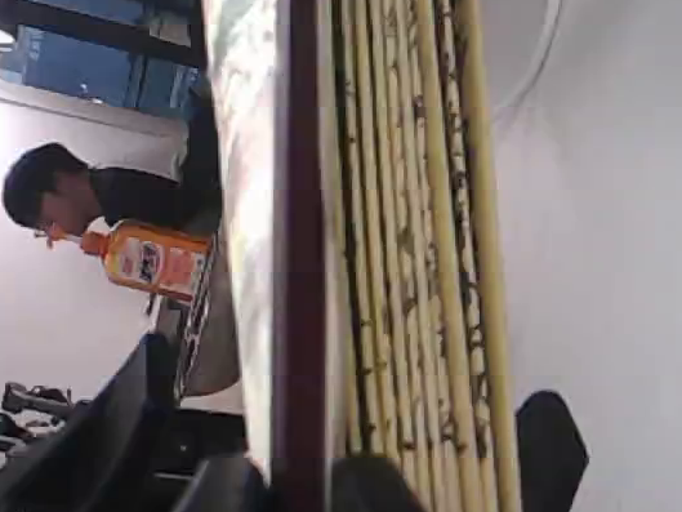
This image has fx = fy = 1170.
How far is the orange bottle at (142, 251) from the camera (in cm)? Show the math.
True size ~ 10.0 cm
Edges: (134, 287), (149, 226)
Size in pixels = sqrt((149 - 134)**2 + (287 - 226)**2) = 63 px
Depth = focal length * true size / size in pixels = 1170 * 10.0 / 63 = 185.7 cm
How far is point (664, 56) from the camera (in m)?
0.474
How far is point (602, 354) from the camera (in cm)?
47.0
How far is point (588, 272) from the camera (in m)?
0.499
